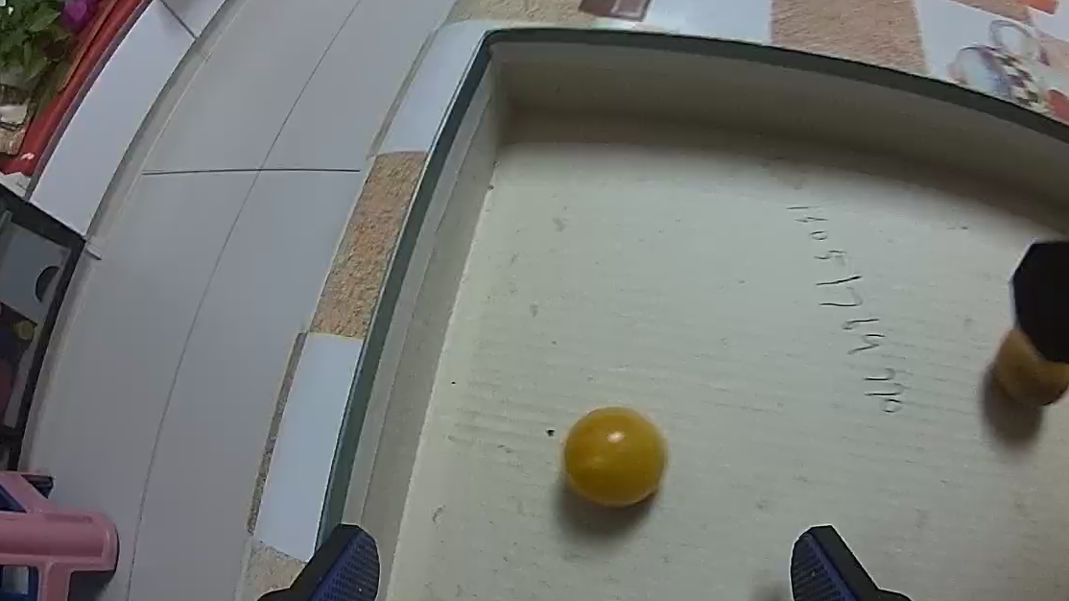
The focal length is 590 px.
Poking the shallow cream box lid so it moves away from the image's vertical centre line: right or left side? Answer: Left.
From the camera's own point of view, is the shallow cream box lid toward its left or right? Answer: Right.
